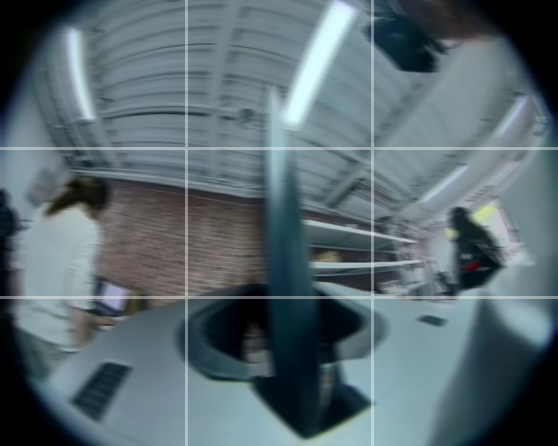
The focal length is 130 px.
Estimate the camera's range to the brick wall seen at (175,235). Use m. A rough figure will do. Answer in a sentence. Its depth is about 1.4 m.
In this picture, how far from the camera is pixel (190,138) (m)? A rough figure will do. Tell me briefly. Approximately 1.4 m.
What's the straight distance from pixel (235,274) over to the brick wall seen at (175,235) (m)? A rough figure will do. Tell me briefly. Straight line: 0.9 m.
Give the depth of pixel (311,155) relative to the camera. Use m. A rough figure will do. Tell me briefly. 1.7 m, roughly.
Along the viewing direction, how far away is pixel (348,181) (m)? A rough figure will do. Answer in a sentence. It's 1.9 m away.
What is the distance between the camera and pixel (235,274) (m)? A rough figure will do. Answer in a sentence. The camera is 1.4 m from pixel (235,274).
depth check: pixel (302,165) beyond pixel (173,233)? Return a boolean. True
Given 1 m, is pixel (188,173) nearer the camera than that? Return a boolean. False
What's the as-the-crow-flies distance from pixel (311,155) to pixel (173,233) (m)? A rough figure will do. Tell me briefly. Around 2.1 m.
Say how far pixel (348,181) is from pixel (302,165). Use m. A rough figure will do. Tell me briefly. Roughly 0.8 m.
